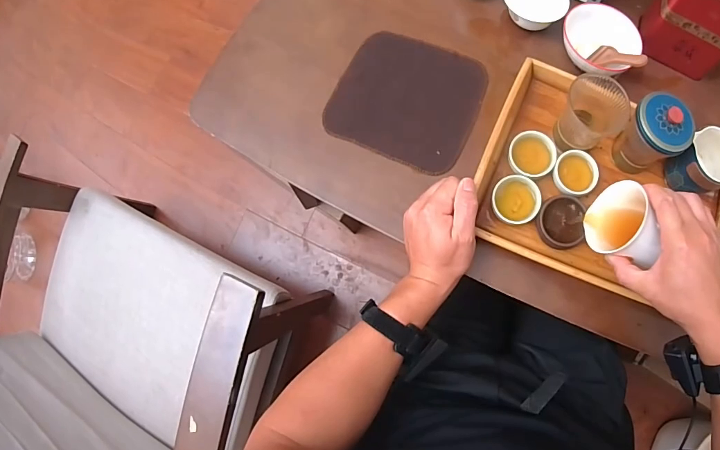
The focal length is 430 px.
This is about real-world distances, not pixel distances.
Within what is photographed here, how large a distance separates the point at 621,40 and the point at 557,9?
0.103 metres

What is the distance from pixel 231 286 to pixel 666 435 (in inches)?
44.31

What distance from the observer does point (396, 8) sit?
57.2 centimetres

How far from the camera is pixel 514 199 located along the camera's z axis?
475 mm

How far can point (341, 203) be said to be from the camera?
52.8 cm

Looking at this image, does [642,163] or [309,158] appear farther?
[309,158]

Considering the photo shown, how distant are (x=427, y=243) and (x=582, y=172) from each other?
21.8 centimetres

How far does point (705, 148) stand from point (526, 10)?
0.309m

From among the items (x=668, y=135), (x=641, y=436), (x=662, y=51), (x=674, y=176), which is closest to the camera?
(x=668, y=135)

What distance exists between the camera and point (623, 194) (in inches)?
14.67

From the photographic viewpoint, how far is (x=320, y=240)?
1.152 metres

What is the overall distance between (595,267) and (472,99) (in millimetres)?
265

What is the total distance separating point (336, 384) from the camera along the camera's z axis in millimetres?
392

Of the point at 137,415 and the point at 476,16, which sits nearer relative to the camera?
the point at 476,16

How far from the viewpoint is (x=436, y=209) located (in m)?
0.434

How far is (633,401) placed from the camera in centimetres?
94.8

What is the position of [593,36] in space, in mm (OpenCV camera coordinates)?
(319, -267, 495)

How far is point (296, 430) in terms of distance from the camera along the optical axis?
0.363 m

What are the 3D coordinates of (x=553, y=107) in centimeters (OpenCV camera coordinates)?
(24.6, -15.2, 49.5)

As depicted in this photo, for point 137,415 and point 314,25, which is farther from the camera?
point 137,415

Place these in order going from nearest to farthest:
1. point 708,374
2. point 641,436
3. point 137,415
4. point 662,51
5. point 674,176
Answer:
point 708,374 → point 674,176 → point 662,51 → point 137,415 → point 641,436

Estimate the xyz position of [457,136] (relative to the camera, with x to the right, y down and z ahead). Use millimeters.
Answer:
(121, -111, 518)

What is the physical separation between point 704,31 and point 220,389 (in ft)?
2.652
